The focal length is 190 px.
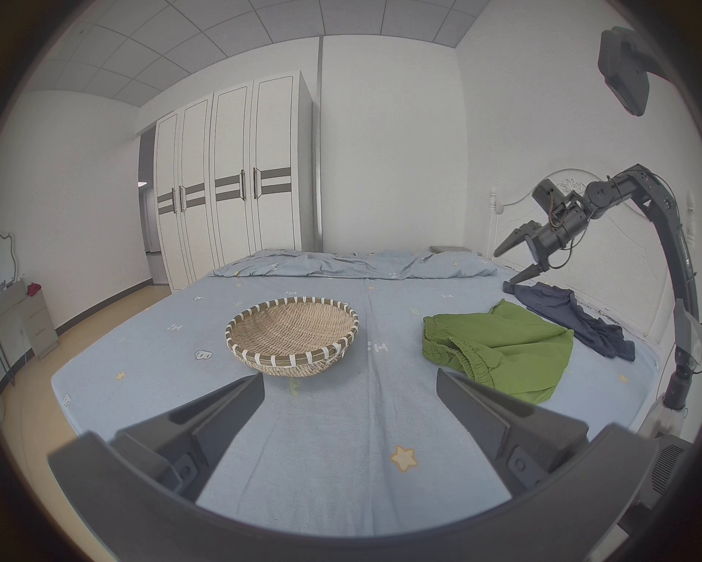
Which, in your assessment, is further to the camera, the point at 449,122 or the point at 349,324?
the point at 449,122

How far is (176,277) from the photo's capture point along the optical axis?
1525 millimetres

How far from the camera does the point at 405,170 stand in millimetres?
1688

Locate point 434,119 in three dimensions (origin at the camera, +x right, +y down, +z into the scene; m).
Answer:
(0.863, -1.680, 1.485)

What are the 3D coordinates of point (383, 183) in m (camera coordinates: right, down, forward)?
(0.320, -0.968, 1.740)

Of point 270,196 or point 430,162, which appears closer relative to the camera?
point 270,196

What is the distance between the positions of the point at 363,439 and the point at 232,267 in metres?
1.119

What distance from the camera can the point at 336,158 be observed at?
1660 mm

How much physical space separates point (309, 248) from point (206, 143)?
4.352 ft

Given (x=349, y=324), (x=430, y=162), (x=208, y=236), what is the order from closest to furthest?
(x=349, y=324) < (x=208, y=236) < (x=430, y=162)

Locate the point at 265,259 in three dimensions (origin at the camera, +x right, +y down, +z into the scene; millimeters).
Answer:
(-509, -133, 1064)

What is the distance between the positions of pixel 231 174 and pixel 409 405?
1765mm

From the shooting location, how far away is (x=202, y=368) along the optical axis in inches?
12.45

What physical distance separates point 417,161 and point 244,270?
6.029 ft

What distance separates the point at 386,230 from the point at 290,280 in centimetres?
129.8

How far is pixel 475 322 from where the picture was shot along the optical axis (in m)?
0.429

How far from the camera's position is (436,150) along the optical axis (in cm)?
160.1

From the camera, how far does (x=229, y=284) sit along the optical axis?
83.0 cm

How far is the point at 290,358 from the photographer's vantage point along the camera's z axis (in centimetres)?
25.9

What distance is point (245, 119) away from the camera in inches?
42.51

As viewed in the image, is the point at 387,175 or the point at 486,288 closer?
the point at 486,288

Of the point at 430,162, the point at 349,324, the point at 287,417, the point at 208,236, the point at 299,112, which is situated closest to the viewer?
the point at 287,417

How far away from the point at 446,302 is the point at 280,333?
55.5 centimetres
